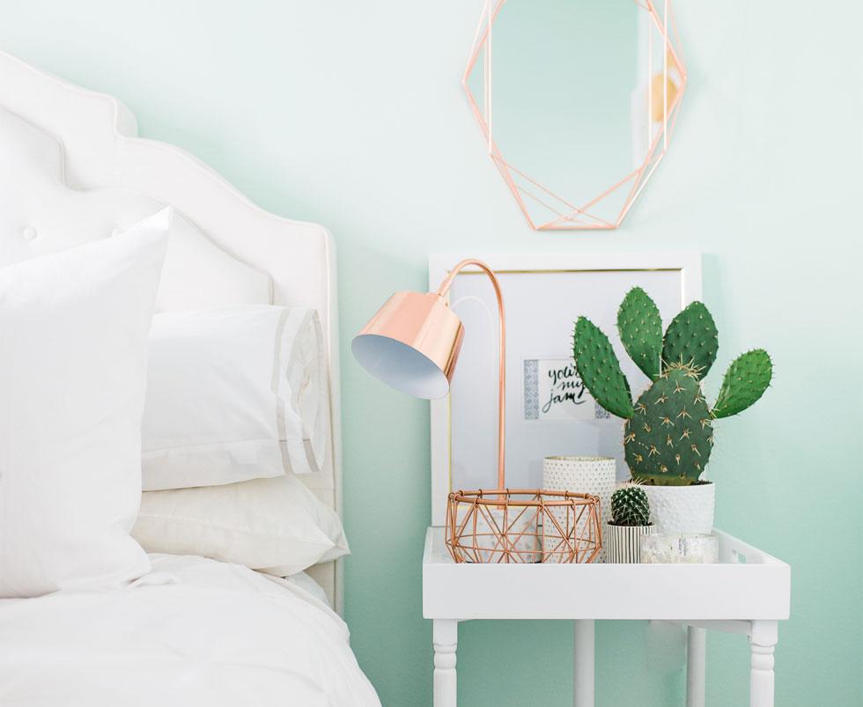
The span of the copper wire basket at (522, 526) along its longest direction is 22 cm.
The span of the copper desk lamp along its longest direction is 43 cm.
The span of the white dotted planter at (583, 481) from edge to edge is 11 cm.
